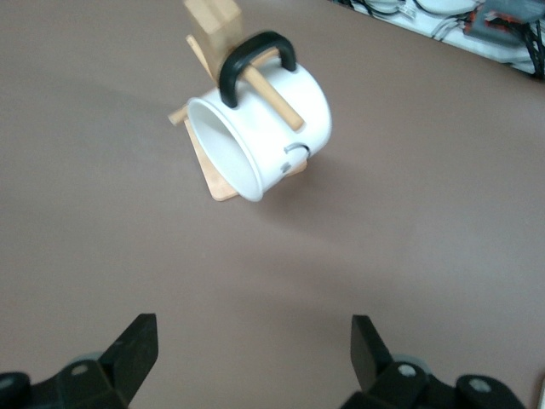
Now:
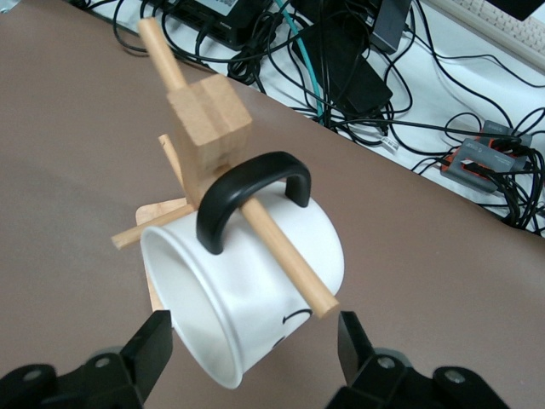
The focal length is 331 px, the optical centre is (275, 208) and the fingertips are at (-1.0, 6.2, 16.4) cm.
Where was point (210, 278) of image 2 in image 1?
[232, 123]
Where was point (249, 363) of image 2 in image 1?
[265, 179]
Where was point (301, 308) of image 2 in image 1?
[296, 141]
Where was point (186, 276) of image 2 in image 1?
[222, 137]
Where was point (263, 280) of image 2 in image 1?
[267, 123]
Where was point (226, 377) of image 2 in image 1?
[253, 191]
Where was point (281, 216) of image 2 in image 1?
[274, 78]
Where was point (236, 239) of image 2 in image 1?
[247, 99]
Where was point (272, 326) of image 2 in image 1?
[278, 154]
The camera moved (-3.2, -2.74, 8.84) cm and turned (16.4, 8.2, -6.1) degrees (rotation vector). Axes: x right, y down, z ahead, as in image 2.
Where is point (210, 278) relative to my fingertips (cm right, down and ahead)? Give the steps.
Same point in image 1: (232, 123)
Lens distortion: small
Corrected for the turn = (232, 123) rotated by (-16.4, -8.2, 6.1) degrees = (189, 212)
Shift in y = 212 - 278 = -66 px
Pixels from centre = 212 - 208 = 4 px
Depth = (focal length × move down - pixels from centre × move ahead) / shift = (331 × (-2.74) - 4 × 8.84) / (-66) = (-906.94 - 35.36) / (-66) = -942.3 / (-66) = 14.3 cm
Right of the camera = (x - centre x) × depth / focal length = (210 - 275) × 14.3 / 331 = -2.8 cm
Down from the camera = (y - centre y) × depth / focal length = (278 - 208) × 14.3 / 331 = 3.0 cm
From the fingertips = (right, down, depth) - fingertips = (-2.8, 3.0, 14.3) - (-1.0, 6.2, 16.4) = (-1.8, -3.2, -2.1) cm
Would closing now pinch that exact spot? no
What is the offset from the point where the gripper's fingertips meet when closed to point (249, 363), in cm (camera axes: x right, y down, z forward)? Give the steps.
Same point in image 1: (265, 179)
Lens distortion: small
Corrected for the turn = (265, 179) rotated by (-16.4, -8.2, 6.1) degrees = (214, 271)
Shift in y = 271 - 363 = -92 px
Pixels from centre = 271 - 208 = 63 px
Depth = (focal length × move down - pixels from centre × move ahead) / shift = (331 × (-2.74) - 63 × 8.84) / (-92) = (-906.94 - 556.92) / (-92) = -1463.86 / (-92) = 15.9 cm
Right of the camera = (x - centre x) × depth / focal length = (249 - 275) × 15.9 / 331 = -1.2 cm
Down from the camera = (y - centre y) × depth / focal length = (363 - 208) × 15.9 / 331 = 7.4 cm
From the fingertips = (right, down, depth) - fingertips = (-1.2, 7.4, 15.9) - (-1.0, 6.2, 16.4) = (-0.2, 1.2, -0.5) cm
Would closing now pinch that exact spot? maybe
